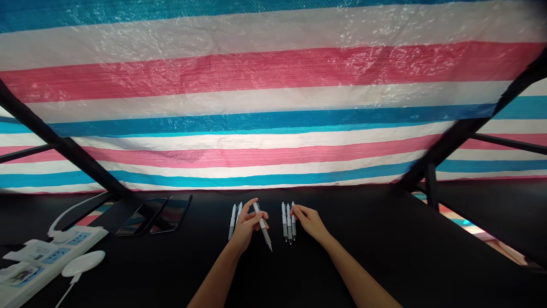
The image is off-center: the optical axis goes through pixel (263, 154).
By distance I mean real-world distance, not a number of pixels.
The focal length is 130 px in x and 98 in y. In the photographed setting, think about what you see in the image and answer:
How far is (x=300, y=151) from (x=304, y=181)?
0.170 metres

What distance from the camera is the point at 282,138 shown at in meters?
0.349

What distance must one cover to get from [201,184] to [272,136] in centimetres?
33.2

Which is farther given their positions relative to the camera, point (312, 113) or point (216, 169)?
point (216, 169)

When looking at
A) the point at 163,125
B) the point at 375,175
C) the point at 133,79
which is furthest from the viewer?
the point at 375,175

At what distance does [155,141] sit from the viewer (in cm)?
39.0

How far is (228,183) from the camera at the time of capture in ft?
1.503

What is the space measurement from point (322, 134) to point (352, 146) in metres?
0.109

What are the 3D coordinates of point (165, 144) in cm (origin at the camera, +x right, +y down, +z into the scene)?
(-28.2, -4.0, 38.9)

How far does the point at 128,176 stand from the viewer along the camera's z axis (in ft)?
1.640

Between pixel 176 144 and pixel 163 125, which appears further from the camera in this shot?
pixel 176 144

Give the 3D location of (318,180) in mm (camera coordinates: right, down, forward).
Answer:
(196, 119, 473)

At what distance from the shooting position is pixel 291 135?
13.48 inches

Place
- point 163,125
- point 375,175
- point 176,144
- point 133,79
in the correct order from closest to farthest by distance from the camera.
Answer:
point 133,79 < point 163,125 < point 176,144 < point 375,175

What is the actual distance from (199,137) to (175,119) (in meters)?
0.083

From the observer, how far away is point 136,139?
1.295 feet

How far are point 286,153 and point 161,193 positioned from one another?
0.593 meters

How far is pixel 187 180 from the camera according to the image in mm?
458

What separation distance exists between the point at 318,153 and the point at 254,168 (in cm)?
19.7

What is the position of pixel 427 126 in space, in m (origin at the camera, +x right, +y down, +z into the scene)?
(0.457, -0.102, 0.372)

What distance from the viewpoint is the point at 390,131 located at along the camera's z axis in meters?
0.362

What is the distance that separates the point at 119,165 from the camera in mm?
458

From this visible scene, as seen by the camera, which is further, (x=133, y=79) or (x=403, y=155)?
(x=403, y=155)
